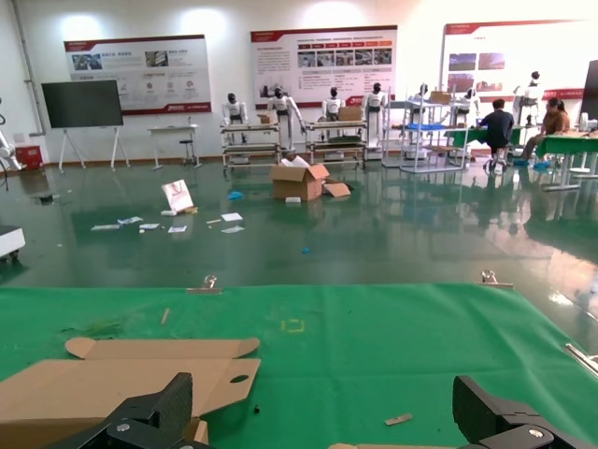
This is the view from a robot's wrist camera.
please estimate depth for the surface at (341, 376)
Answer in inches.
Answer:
19.9
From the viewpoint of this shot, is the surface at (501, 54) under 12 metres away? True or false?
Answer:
true
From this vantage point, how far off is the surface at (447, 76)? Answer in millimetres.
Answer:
6940
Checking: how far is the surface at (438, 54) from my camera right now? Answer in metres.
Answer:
6.992
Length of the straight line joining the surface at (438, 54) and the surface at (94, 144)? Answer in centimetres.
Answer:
696.2
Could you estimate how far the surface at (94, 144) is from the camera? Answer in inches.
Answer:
284.7
